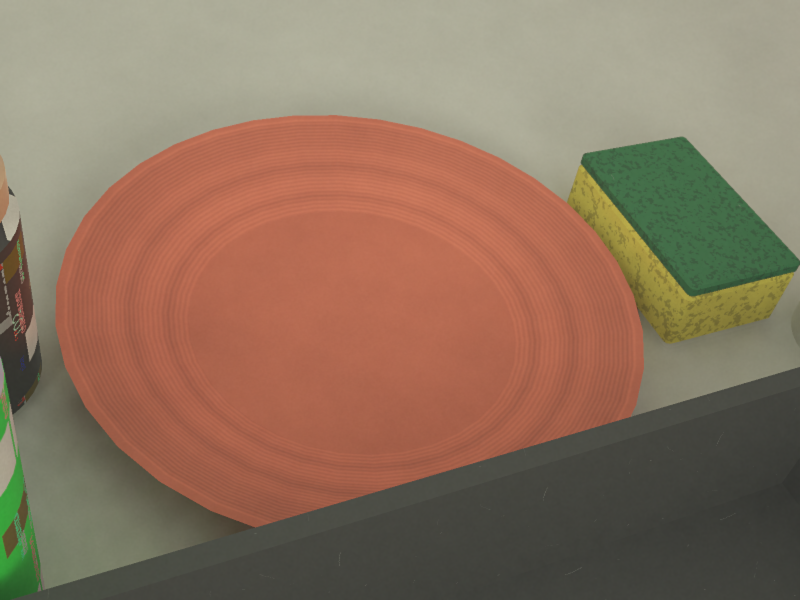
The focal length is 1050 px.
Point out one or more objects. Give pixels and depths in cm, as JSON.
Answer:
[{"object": "plate", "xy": [338, 313], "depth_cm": 45.0}]

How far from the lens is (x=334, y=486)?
0.380m

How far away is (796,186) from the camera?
570mm

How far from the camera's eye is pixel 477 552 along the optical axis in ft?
1.138

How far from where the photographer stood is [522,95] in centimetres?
59.2

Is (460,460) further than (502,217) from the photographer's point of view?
No

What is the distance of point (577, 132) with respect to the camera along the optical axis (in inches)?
22.65

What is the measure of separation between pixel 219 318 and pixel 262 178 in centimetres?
8.5

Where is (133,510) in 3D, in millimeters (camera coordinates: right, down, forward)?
(-95, 75, 374)

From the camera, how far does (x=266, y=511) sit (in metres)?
0.359

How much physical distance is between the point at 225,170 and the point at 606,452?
0.782ft

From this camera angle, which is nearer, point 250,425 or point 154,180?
point 250,425

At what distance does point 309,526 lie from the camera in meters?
0.294

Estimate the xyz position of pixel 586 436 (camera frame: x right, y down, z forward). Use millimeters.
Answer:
(59, 43, 331)

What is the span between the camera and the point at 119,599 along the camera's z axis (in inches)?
10.78

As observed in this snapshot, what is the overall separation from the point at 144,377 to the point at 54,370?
0.040 meters

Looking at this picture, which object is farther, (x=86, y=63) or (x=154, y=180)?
(x=86, y=63)

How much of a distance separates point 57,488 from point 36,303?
0.303ft
